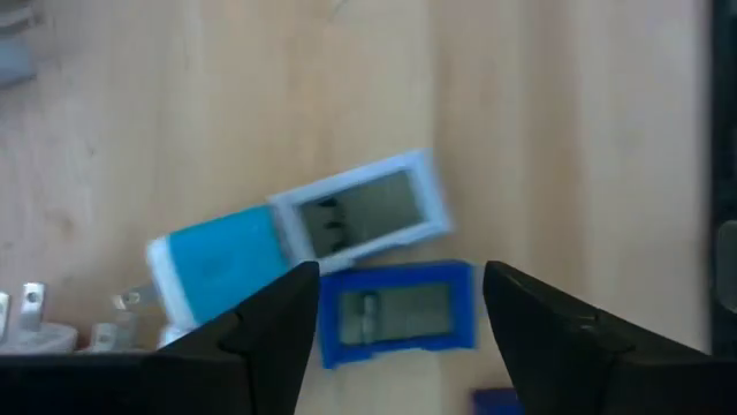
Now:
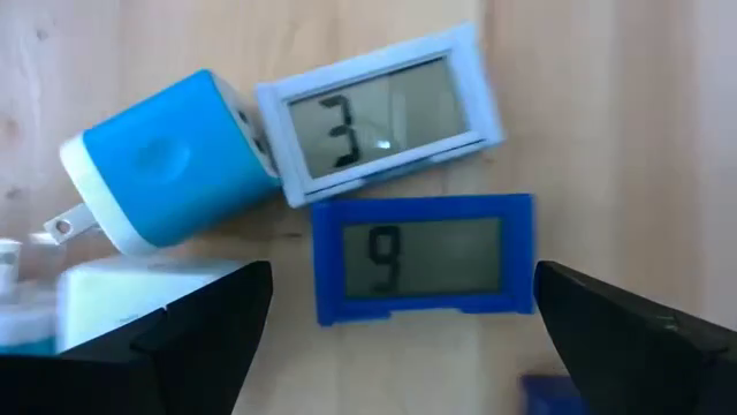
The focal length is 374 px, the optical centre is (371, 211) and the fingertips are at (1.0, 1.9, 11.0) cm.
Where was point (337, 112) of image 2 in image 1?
[332, 211]
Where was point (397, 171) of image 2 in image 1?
[377, 252]
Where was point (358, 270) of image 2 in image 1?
[351, 325]
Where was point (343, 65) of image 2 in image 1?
[335, 177]
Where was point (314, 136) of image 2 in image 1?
[316, 228]
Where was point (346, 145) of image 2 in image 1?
[339, 235]
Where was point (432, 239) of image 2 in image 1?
[402, 300]
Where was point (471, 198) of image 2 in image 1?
[428, 268]
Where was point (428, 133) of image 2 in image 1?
[396, 223]
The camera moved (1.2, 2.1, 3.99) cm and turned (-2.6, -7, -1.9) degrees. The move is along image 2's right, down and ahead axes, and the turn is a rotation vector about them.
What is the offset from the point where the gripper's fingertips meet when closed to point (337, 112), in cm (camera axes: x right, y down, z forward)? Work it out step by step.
Same point in image 1: (332, 211)
Lens distortion: small
With the camera's turn undone = (332, 211) rotated by (2.6, 7, 1.9) degrees = (378, 194)
Shift in y = 194 - 112 = 82 px
Pixels from centre = 194 - 211 = -17 px
Depth = (focal length × move down - pixels from centre × move ahead) / shift = (374 × 2.1 - (-17) × 3.99) / 82 = (785.4 - (-67.83)) / 82 = 853.23 / 82 = 10.4 cm
Right of the camera = (x - centre x) × depth / focal length = (337 - 371) × 10.4 / 374 = -0.9 cm
Down from the camera = (y - centre y) × depth / focal length = (112 - 211) × 10.4 / 374 = -2.8 cm
Offset = (right, down, depth) - fingertips = (-0.9, -2.8, 10.4) - (1.0, 1.9, 11.0) = (-1.9, -4.7, -0.6) cm
Between the fingers? no
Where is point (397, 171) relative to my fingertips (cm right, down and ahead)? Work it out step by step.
Same point in image 1: (377, 252)
Lens distortion: small
With the camera's turn undone = (377, 252) rotated by (2.6, 7, 1.9) degrees = (422, 236)
Shift in y = 236 - 171 = 65 px
Pixels from centre = 236 - 211 = 25 px
Depth = (focal length × move down - pixels from centre × move ahead) / shift = (374 × 2.1 - 25 × 3.99) / 65 = (785.4 - 99.75) / 65 = 685.65 / 65 = 10.5 cm
Right of the camera = (x - centre x) × depth / focal length = (397 - 371) × 10.5 / 374 = 0.7 cm
Down from the camera = (y - centre y) × depth / focal length = (171 - 211) × 10.5 / 374 = -1.1 cm
Offset = (right, down, depth) - fingertips = (0.7, -1.1, 10.5) - (1.0, 1.9, 11.0) = (-0.3, -3.0, -0.5) cm
Between the fingers? no
